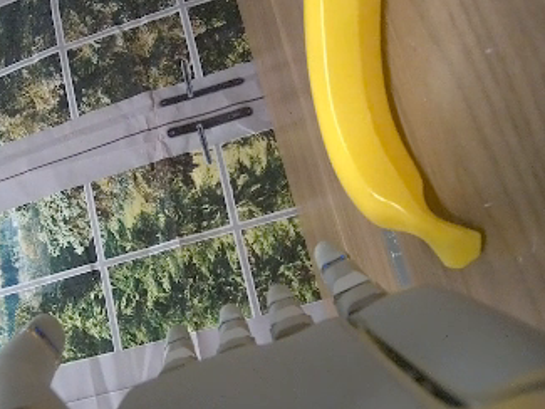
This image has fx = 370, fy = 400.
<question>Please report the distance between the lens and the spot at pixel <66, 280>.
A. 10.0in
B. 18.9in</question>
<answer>B</answer>
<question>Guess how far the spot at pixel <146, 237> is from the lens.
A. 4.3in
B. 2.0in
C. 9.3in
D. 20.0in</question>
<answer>D</answer>
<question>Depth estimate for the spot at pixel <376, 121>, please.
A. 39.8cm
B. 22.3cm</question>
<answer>B</answer>
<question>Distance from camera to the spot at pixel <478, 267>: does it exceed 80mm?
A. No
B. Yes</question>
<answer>B</answer>
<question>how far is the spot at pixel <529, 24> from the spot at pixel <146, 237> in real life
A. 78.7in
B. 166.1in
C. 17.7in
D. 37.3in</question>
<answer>C</answer>
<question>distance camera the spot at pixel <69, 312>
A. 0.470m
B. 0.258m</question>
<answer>A</answer>
